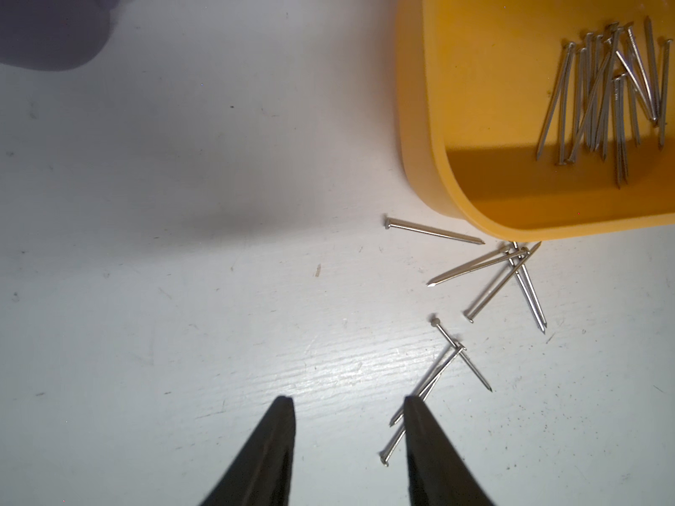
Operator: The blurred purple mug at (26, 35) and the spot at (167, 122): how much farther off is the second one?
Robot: around 5.1 cm
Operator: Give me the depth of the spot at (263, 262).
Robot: around 17.5 cm
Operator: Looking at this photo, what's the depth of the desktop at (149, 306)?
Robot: around 16.9 cm
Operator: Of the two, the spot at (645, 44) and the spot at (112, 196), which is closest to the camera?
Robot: the spot at (112, 196)
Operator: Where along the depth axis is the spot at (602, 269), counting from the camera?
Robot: around 21.4 cm
